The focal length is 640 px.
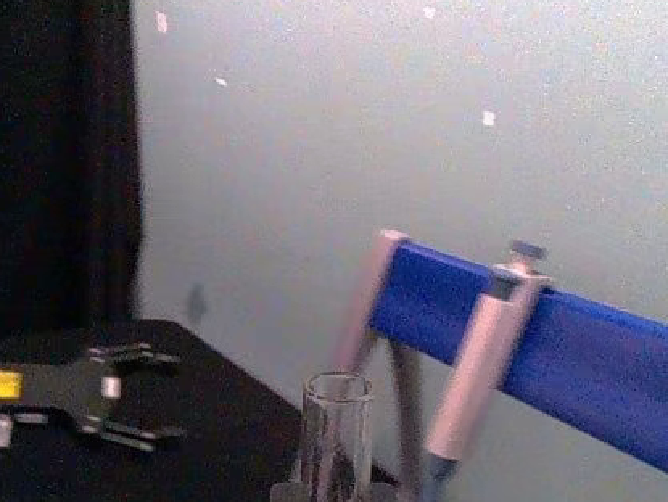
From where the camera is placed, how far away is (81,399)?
0.458 m

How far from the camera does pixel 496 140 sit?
53.0cm

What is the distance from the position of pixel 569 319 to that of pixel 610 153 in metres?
0.154

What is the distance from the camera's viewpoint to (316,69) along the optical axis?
700 millimetres

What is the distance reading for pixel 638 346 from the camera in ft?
1.094

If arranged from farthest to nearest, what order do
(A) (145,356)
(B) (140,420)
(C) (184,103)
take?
(C) (184,103)
(B) (140,420)
(A) (145,356)

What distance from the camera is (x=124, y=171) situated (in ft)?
3.467

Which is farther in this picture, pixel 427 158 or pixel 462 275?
pixel 427 158

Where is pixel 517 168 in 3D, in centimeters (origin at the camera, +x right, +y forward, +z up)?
(14.5, 51.7, 6.5)

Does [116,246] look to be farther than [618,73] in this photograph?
Yes

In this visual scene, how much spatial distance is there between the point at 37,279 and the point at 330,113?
632mm

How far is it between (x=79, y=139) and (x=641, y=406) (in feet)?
3.113

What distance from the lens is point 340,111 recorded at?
2.216 feet

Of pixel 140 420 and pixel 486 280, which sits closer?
pixel 486 280

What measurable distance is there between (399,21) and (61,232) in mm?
704

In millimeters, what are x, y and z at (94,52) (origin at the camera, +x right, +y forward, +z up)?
(-379, 1006, 313)

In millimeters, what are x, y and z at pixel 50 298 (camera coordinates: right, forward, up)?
(-484, 1056, -81)

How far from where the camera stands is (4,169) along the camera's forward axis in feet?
3.169

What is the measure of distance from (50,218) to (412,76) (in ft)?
2.295

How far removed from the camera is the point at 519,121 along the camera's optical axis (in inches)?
20.20

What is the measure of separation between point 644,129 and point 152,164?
787mm

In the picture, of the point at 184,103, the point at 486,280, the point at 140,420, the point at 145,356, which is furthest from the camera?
the point at 184,103

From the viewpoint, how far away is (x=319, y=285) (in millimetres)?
726
